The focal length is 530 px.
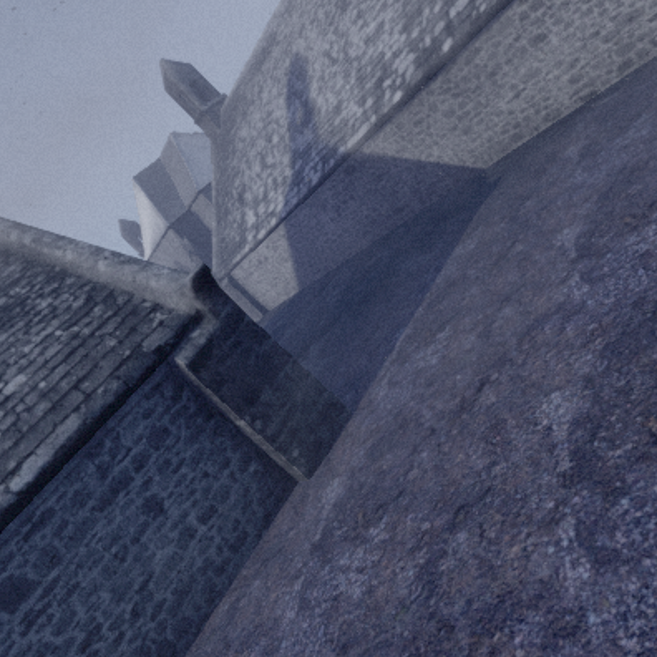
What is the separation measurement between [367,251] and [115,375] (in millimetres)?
12041

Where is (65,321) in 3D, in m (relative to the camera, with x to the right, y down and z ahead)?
(-4.10, -0.16, 8.30)

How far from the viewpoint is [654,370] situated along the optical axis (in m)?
4.34

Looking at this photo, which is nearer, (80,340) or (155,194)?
(80,340)

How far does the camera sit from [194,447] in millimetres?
7652

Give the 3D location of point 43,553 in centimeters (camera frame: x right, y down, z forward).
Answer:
(-336, 261, 658)

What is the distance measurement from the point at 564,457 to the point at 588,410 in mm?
476

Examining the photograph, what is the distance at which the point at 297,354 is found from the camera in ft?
48.1

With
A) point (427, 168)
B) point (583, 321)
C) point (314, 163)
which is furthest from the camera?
point (314, 163)

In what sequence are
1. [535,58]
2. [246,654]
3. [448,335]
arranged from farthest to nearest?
[535,58]
[448,335]
[246,654]

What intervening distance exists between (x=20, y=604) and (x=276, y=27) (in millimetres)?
21784

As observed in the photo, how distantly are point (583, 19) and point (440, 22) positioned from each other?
334cm

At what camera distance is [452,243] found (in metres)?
11.2

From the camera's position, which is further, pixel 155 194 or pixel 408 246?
pixel 155 194

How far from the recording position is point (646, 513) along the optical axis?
3559mm

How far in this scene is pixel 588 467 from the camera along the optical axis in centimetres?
418

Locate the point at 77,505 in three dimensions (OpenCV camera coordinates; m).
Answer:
(-3.11, 2.15, 6.83)

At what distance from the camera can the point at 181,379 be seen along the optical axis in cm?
776

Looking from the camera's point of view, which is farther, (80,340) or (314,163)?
(314,163)

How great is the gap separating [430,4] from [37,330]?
11430 millimetres

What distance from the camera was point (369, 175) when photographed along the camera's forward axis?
16.3 meters

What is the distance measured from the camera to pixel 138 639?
6874 mm

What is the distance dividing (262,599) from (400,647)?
264cm
